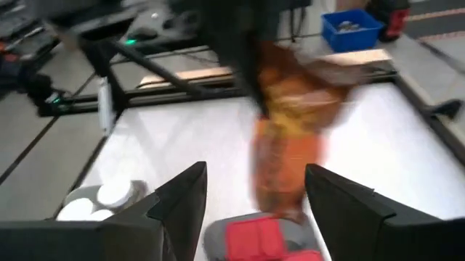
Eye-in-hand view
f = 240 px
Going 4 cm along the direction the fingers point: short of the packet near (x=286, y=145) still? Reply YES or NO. NO
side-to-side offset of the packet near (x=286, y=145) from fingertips right by 1.8 cm
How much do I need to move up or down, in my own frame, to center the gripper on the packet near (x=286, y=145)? up by 0.3 cm
